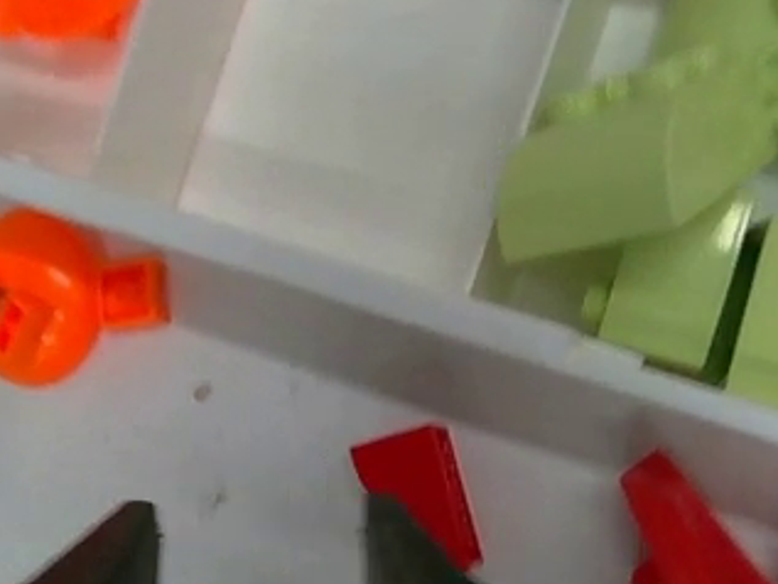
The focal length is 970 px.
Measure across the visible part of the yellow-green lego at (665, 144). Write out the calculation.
Physical size ≈ 5.0 cm
Opposite edges: (499, 202), (764, 111)
Apparent size = √((764 - 499)² + (202 - 111)²) = 280 px
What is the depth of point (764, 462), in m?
0.195
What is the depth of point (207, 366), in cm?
24.2
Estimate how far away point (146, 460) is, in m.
0.246
